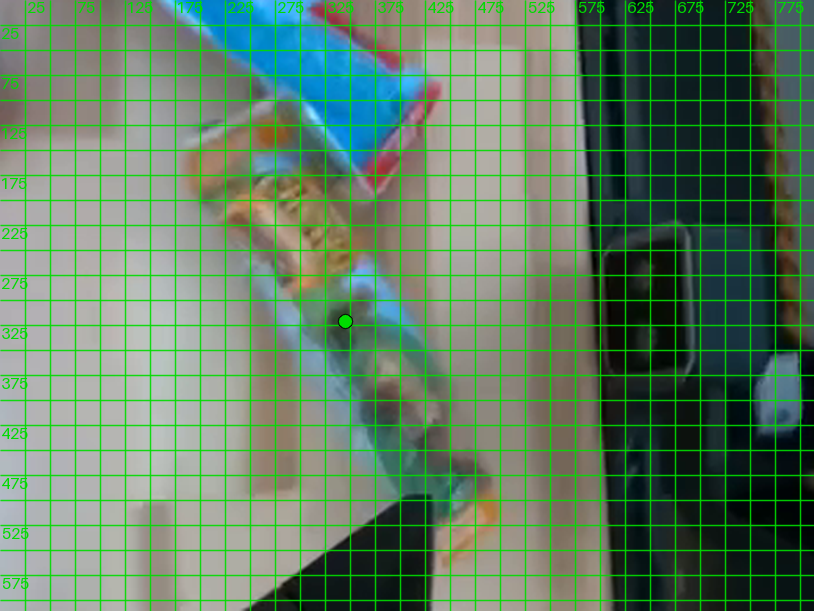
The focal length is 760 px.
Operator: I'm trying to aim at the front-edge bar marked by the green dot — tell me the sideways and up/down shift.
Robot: left: 48 mm and up: 5 mm
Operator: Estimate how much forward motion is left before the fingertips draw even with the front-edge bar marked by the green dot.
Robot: around 101 mm
